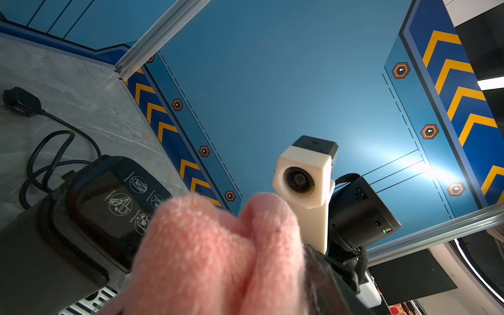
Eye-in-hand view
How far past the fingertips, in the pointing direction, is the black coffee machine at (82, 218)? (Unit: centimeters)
About 5.8 centimeters
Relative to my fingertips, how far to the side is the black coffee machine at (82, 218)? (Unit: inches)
Left by 5.9 inches
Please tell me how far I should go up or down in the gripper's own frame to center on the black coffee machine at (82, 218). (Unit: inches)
Down by 1.3 inches
